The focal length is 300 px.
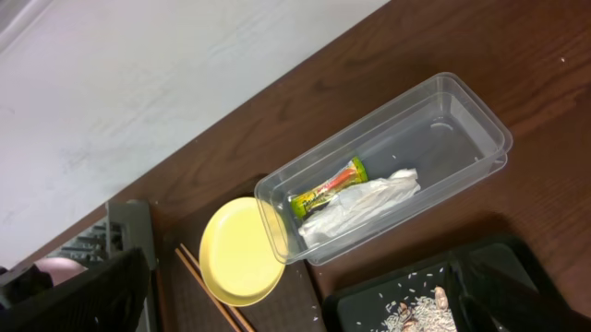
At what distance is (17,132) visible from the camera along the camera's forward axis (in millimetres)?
536

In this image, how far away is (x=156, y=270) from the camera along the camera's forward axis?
62.3 centimetres

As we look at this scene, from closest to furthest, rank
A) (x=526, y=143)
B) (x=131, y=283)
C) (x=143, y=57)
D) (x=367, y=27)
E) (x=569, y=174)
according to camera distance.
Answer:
(x=131, y=283), (x=569, y=174), (x=526, y=143), (x=143, y=57), (x=367, y=27)

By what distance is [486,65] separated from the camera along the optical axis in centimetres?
46.1

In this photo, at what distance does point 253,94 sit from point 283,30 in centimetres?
15.6

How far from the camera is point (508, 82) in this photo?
0.439 m

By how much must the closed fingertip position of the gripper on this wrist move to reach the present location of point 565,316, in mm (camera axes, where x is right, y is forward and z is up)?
(50, -40, 7)

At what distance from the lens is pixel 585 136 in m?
0.378

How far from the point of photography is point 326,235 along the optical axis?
1.522 ft

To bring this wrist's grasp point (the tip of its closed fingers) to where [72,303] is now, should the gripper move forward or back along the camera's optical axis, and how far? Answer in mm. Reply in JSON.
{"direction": "back", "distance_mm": 27}

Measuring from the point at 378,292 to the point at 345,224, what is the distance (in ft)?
0.342

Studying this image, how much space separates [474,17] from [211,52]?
1.492 ft

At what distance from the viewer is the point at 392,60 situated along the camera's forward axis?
0.536 metres

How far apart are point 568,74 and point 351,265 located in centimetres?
40.4

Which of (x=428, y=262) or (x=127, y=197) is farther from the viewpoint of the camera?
(x=127, y=197)

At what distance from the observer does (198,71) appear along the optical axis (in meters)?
0.562

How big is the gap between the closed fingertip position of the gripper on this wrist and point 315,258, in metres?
0.393

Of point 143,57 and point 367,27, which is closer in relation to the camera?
point 143,57

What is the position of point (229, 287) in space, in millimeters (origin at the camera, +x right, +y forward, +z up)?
(-113, 533, -219)

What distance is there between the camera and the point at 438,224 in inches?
16.50

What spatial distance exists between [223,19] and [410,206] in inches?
16.58

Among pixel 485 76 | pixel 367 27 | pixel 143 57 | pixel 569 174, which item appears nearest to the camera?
pixel 569 174

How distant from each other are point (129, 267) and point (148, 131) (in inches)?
24.26

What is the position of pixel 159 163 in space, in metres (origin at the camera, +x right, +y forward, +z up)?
(-0.326, 0.731, 0.003)

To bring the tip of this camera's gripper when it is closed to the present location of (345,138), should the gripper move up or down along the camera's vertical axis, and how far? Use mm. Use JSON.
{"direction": "up", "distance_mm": 76}

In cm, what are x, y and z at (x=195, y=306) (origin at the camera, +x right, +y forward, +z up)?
(-18.1, 55.3, -26.4)

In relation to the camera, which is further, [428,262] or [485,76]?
[485,76]
